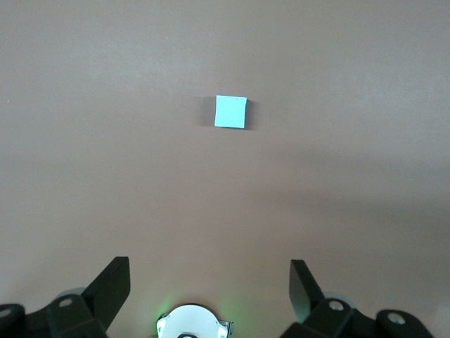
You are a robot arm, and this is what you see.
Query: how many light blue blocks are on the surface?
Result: there's just one light blue block.
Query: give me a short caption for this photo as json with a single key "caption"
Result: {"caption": "a robot gripper's view of a plain, dull beige surface with a small object on it"}
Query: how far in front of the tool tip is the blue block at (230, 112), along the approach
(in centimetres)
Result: 38.2 cm along the approach axis.
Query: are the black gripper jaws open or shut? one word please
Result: open
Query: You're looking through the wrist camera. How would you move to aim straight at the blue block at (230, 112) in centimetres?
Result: Correction is 1.6 cm right and 14.6 cm up.
